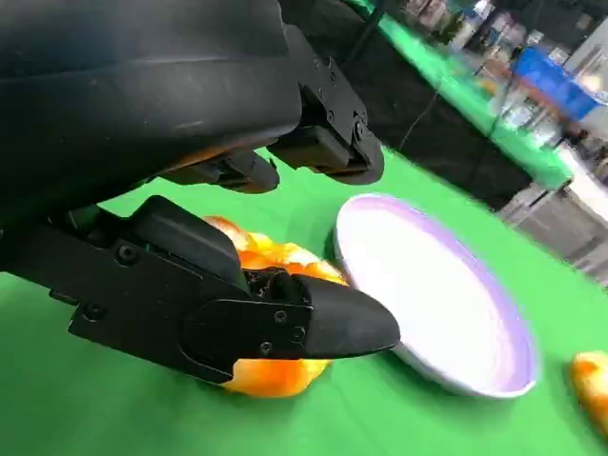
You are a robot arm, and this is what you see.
**Tell me the distance between the camera and the point at (522,156). A rough figure will do. Spell it out.**
Ninety-nine centimetres.

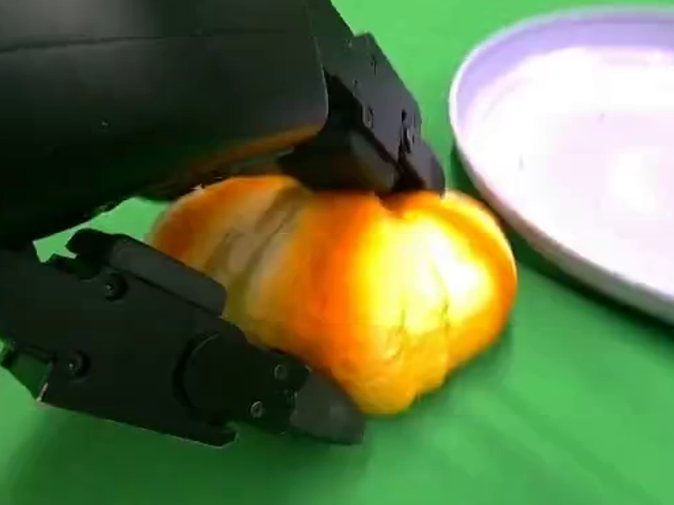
**Tell me the distance between the camera and the point at (274,383). A rough figure will do. Spell it out.**
Ten centimetres.

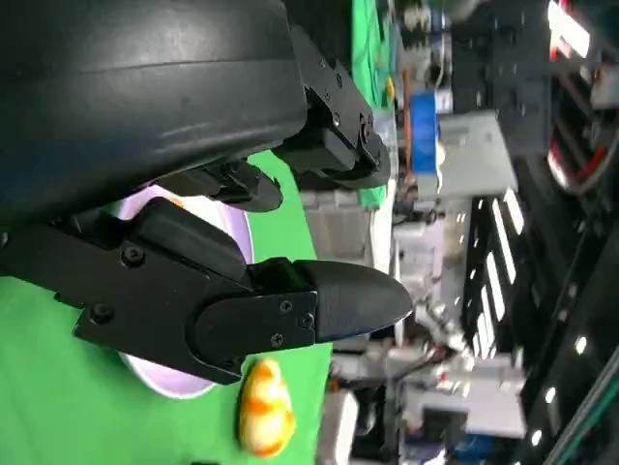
**Tell me the distance between the camera and the point at (544,254). A rough figure will do. Spell it out.**
Four hundred eighty centimetres.

